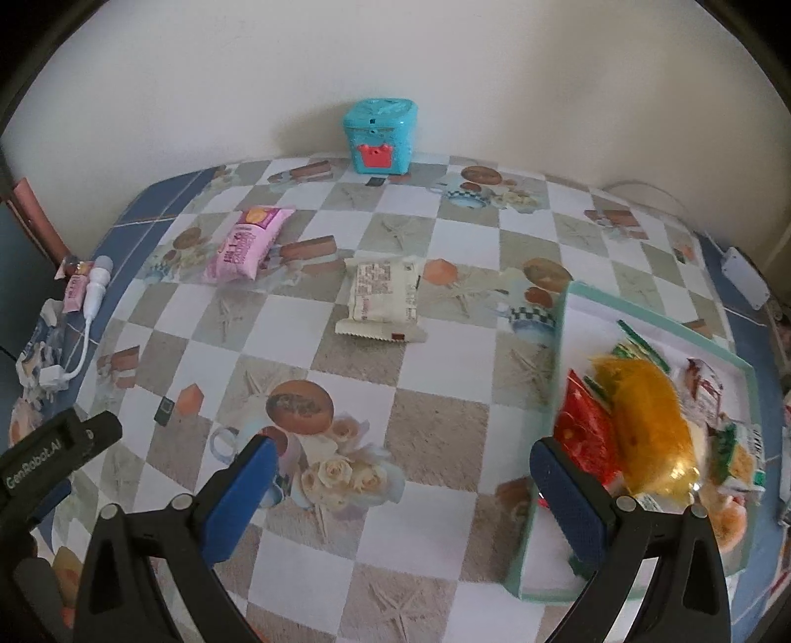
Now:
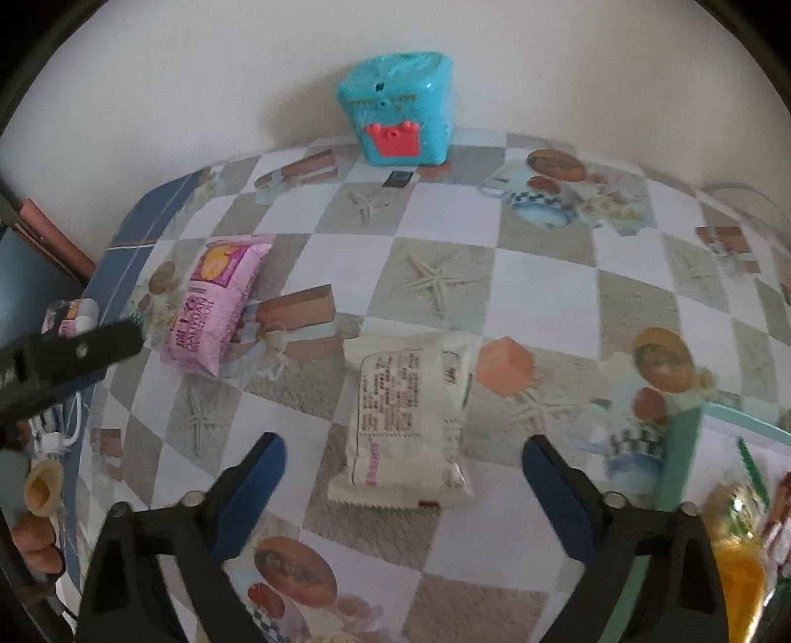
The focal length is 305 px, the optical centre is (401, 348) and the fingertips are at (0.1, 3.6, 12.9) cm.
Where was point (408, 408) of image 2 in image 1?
[385, 281]
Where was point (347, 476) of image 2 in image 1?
[349, 316]
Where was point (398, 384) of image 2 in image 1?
[379, 271]
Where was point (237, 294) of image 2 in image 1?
[270, 235]
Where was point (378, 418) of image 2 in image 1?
[367, 287]
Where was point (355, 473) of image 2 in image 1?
[354, 313]
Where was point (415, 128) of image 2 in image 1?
[390, 149]
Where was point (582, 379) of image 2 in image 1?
[488, 279]
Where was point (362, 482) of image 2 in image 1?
[359, 317]
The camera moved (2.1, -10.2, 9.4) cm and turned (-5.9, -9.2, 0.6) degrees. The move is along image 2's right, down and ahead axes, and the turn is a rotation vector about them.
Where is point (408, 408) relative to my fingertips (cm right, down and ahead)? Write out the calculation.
Match in image 1: (385, 281)
Lens distortion: small
Without the rotation = (385, 281) rotated by (5.9, 9.2, -0.6) degrees = (434, 247)
Disparity in y = 247 − 408 = -161 px
Pixels from centre = 247 − 348 = -101 px
Depth = (focal length × move down − pixels from centre × move ahead) / disparity = (305 × (-10.2) − (-101) × 9.4) / (-161) = (-3111 − (-949.4)) / (-161) = -2161.6 / (-161) = 13.4 cm
Right of the camera = (x − centre x) × depth / focal length = (408 − 401) × 13.4 / 305 = 0.3 cm
Down from the camera = (y − centre y) × depth / focal length = (408 − 348) × 13.4 / 305 = 2.6 cm
From the fingertips = (right, down, depth) − fingertips = (0.3, 2.6, 13.4) − (0.1, 3.6, 12.9) = (0.2, -1.0, 0.5) cm
Between the fingers? maybe
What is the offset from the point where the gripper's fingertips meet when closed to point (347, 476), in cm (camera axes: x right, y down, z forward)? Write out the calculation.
Match in image 1: (349, 316)
Lens distortion: small
Without the rotation = (349, 316) rotated by (5.9, 9.2, -0.6) degrees = (398, 285)
Disparity in y = 285 − 476 = -191 px
Pixels from centre = 285 − 348 = -63 px
Depth = (focal length × move down − pixels from centre × move ahead) / disparity = (305 × (-10.2) − (-63) × 9.4) / (-191) = (-3111 − (-592.2)) / (-191) = -2518.8 / (-191) = 13.2 cm
Right of the camera ≈ -2.5 cm
Down from the camera ≈ 6.0 cm
From the fingertips = (right, down, depth) − fingertips = (-2.5, 6.0, 13.2) − (0.1, 3.6, 12.9) = (-2.6, 2.4, 0.3) cm
Between the fingers? no
